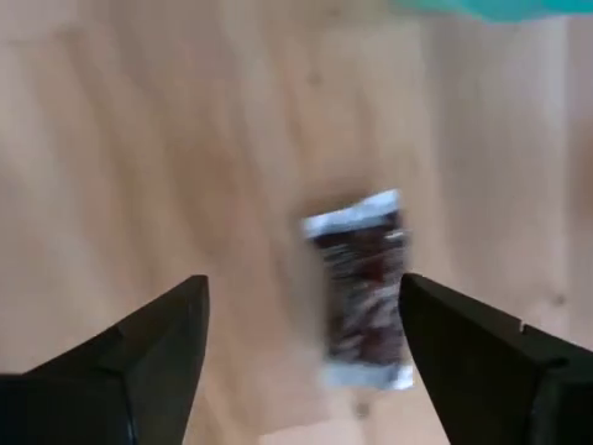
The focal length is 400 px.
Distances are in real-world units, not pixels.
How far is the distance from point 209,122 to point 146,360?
84mm

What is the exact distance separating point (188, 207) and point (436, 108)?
8.9 cm

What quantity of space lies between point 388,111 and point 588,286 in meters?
0.108

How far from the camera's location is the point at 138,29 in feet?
0.382

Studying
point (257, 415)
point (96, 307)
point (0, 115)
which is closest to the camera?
point (0, 115)

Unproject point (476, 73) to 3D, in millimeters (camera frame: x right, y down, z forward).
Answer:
(57, -48, 131)

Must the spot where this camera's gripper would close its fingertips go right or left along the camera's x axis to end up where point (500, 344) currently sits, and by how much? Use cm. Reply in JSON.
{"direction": "right", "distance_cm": 3.1}

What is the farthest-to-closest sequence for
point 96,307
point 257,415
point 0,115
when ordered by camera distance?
1. point 257,415
2. point 96,307
3. point 0,115

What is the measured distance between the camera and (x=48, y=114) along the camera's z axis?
122 millimetres

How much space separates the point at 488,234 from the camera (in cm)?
15.1

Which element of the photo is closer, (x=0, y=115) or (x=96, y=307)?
(x=0, y=115)

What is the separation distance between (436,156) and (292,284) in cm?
6.8

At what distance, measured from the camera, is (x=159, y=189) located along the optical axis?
0.133m

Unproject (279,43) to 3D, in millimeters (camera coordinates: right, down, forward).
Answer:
(-5, -55, 122)

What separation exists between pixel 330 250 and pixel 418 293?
2.13 inches

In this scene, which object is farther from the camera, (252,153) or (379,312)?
(379,312)

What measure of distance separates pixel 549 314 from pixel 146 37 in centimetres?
17.9

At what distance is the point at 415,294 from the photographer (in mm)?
97

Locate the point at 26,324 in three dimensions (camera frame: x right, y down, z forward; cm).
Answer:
(-10.3, 3.9, 14.6)

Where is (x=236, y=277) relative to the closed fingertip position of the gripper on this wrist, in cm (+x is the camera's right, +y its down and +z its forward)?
(-2.6, 0.2, 3.8)

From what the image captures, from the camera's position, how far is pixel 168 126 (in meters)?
0.127

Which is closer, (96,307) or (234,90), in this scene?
(234,90)

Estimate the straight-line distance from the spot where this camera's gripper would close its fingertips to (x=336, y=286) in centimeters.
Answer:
4.4

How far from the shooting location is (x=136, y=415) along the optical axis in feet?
0.201

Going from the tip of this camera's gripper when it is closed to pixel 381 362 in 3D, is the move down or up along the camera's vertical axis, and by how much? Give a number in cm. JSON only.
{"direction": "down", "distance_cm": 3.9}

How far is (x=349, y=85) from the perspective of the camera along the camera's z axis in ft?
0.420

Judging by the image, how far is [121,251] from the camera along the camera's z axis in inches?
5.50
